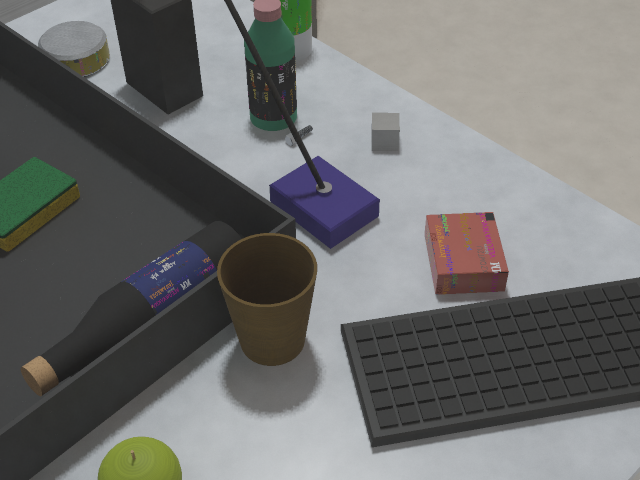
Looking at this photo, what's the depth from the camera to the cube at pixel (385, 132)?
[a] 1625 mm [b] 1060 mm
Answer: b
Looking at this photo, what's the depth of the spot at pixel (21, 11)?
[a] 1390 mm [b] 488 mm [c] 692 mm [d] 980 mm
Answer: a
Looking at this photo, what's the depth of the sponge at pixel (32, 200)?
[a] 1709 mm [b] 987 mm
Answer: b
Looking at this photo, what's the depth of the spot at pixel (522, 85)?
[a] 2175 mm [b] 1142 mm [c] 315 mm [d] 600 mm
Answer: a
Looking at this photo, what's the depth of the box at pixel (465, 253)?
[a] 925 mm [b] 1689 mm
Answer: a
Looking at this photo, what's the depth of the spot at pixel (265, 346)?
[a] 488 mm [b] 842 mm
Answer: b
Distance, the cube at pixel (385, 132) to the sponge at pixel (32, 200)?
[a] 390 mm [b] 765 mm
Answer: a
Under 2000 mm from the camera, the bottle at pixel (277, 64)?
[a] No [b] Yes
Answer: b
